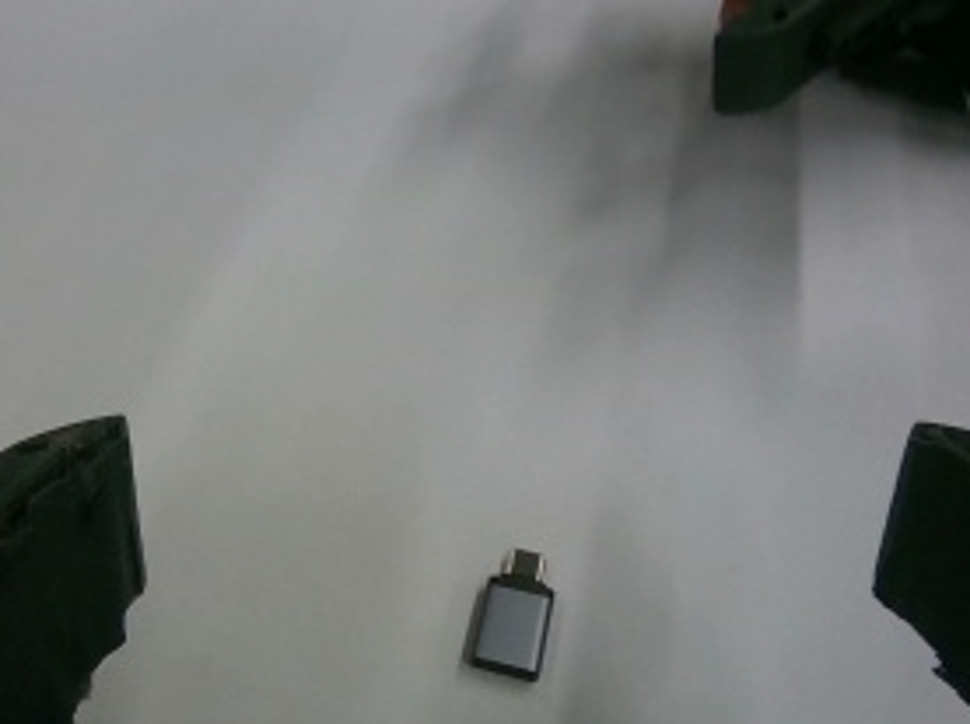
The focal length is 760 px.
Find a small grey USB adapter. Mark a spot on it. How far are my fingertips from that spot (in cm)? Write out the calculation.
Where the fingertips would meet: at (502, 470), depth: about 11.4 cm
Small grey USB adapter: at (516, 599), depth: about 15.8 cm
Ahead = object depth - fingertip depth = 15.8 - 11.4 = 4.4 cm
Right of the fingertips: about 0.7 cm
Down from the fingertips: about 3.0 cm
Total distance = sqrt(ahead^2 + right^2 + down^2) = sqrt(4.4^2 + 0.7^2 + 3.0^2) = 5.4 cm
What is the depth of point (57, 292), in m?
0.22
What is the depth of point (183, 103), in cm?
26.8
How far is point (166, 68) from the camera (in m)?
0.28
